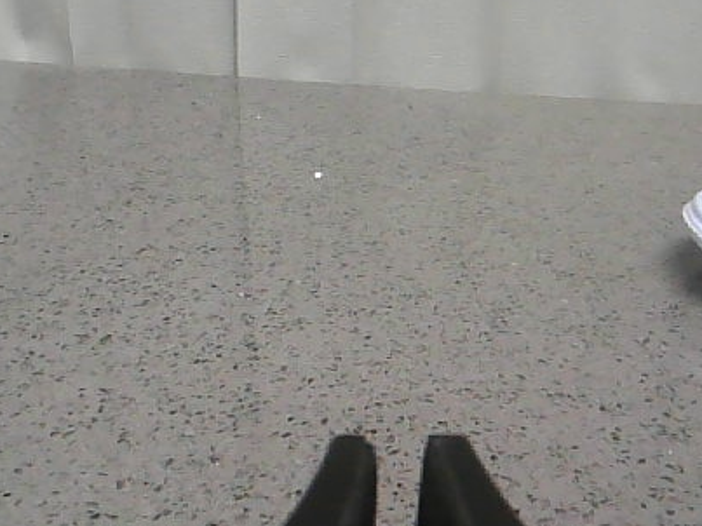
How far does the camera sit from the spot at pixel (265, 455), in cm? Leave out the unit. 24.7
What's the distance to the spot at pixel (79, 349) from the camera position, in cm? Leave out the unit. 29.6
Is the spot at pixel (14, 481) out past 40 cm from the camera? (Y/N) N.
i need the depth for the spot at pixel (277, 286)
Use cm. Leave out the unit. 33.9
